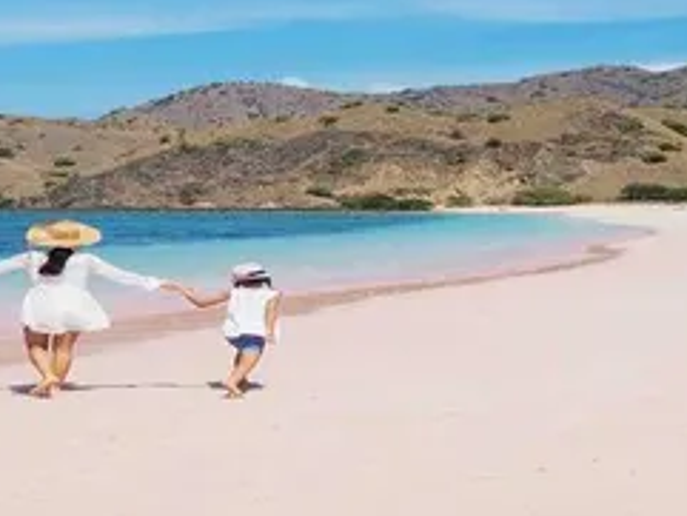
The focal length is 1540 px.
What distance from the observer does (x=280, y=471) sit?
29.6 ft

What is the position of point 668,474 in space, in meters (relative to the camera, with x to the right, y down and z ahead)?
(1.71, 1.15, 8.79)

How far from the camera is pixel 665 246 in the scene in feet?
126

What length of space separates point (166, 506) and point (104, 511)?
35 centimetres

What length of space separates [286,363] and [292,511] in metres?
7.12

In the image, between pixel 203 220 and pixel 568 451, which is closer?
pixel 568 451

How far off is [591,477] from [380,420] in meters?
2.50

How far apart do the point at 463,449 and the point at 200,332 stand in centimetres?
976

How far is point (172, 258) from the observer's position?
38.9m

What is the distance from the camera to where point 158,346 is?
17.3m

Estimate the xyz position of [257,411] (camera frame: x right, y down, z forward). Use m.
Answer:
(-0.65, 1.15, 11.61)

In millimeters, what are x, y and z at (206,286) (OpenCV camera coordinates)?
(-2508, 533, 28289)

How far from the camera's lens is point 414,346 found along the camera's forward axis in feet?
53.2

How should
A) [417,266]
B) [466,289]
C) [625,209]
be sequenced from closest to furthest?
[466,289] → [417,266] → [625,209]

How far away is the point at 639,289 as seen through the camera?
24166 mm

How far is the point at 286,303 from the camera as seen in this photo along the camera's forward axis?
2343 centimetres

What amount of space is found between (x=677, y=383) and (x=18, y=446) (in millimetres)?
5386

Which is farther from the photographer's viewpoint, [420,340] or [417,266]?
[417,266]

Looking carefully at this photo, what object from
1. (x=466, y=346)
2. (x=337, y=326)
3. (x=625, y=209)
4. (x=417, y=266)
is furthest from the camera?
(x=625, y=209)

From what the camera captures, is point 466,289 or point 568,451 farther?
point 466,289

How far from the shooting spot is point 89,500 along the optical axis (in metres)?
8.15

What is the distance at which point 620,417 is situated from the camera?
10845 millimetres

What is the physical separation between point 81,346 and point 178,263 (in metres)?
18.7
